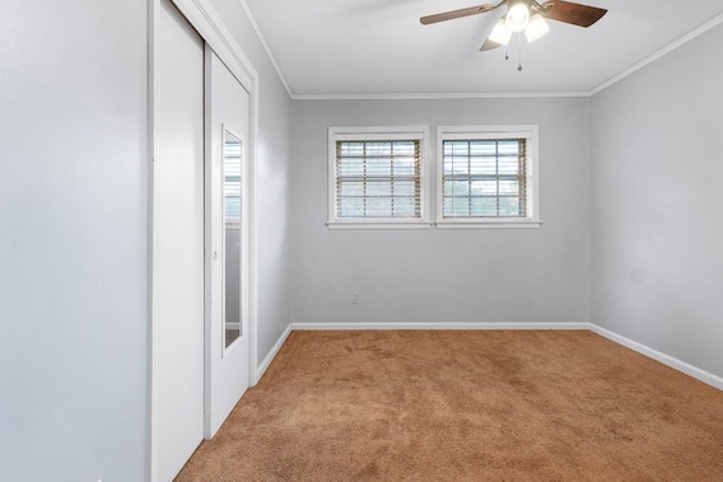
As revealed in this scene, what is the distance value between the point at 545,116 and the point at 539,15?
2.22 m

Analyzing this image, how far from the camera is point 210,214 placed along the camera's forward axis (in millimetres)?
1922

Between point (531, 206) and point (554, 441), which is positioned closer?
point (554, 441)

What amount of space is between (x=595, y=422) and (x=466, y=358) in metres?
1.17

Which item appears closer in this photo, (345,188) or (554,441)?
(554,441)

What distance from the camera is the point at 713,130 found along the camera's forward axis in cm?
266

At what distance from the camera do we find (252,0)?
2377 mm

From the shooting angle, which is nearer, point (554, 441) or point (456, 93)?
point (554, 441)

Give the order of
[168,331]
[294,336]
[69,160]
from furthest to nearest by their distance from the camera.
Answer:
1. [294,336]
2. [168,331]
3. [69,160]

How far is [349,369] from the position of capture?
9.64 feet

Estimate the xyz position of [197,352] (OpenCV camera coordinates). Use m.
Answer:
(-0.83, 0.57, 1.83)

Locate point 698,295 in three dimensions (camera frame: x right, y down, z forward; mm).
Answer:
(2550, 416, 2777)

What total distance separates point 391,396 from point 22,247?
85.2 inches

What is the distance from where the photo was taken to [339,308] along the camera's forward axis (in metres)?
4.11

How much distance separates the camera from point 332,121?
4.11 meters

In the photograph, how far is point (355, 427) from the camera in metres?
2.04

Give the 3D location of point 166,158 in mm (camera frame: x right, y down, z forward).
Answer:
(-818, -346, 1526)

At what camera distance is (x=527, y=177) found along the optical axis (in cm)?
416

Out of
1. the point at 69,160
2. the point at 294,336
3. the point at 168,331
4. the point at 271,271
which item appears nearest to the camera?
the point at 69,160

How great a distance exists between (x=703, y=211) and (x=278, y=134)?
3.50m

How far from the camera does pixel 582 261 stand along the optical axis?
13.4 ft

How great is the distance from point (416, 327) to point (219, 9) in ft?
11.0

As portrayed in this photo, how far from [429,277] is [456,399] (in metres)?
1.83
